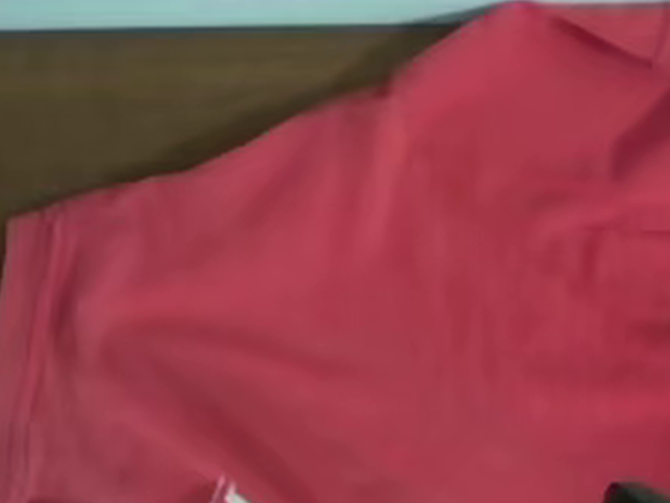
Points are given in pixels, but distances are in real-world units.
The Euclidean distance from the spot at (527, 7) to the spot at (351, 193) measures 12 cm.
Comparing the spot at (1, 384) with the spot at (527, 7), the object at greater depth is the spot at (527, 7).
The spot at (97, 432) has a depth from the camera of 37 cm.
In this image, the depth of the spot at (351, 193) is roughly 42 cm.
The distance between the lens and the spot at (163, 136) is 41 cm.
